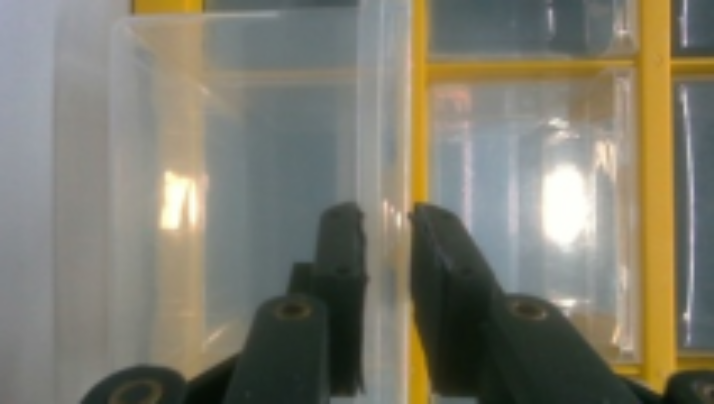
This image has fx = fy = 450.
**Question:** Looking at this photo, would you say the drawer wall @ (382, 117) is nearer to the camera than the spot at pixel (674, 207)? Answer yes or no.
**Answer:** yes

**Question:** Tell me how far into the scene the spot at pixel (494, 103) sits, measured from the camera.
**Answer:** roughly 190 millimeters

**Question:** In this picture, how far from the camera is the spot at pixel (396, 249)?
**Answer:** roughly 91 millimeters

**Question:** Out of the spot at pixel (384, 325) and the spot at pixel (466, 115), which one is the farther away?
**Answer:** the spot at pixel (466, 115)

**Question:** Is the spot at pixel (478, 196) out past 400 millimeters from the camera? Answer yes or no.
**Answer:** no

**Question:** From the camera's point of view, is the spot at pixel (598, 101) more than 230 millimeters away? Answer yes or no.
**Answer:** no

